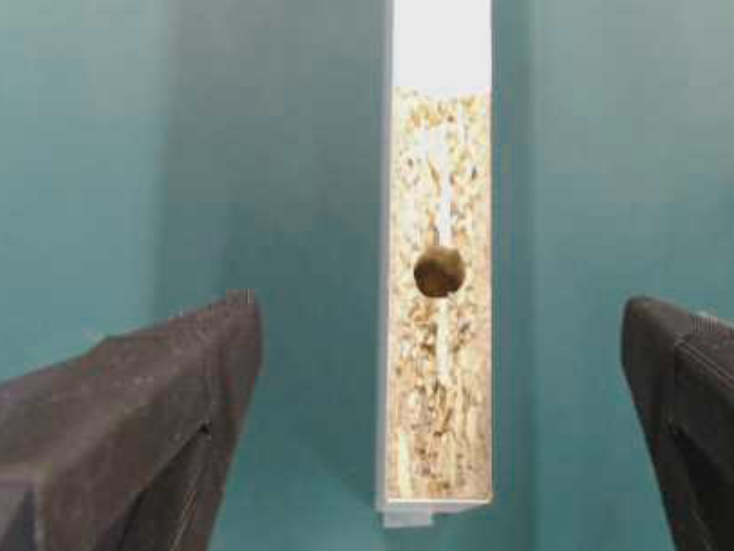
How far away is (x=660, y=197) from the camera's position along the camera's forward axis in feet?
0.718

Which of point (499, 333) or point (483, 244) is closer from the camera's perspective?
point (483, 244)

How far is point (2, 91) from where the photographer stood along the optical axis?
0.220 m

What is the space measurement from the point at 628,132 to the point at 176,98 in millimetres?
87

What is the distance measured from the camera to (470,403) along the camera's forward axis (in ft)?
0.523

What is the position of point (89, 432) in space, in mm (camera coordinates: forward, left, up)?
(91, 22, -12)

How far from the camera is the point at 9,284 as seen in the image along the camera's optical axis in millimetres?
212

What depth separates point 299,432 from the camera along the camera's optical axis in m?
0.207

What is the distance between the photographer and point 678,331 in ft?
0.422

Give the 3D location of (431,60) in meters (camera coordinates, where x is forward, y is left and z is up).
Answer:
(0.172, -0.010, 0.032)

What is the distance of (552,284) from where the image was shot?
0.214 meters

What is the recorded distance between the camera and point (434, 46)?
0.566 ft

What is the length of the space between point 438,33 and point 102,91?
7.7 cm

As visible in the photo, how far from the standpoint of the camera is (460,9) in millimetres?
174

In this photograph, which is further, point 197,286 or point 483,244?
point 197,286

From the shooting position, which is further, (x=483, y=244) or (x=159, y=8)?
(x=159, y=8)

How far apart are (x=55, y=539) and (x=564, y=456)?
139 mm

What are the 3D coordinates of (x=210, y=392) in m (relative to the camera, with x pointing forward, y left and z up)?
(0.127, 0.017, -0.013)

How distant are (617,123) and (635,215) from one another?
1.9 centimetres

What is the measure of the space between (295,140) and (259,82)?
0.014 m
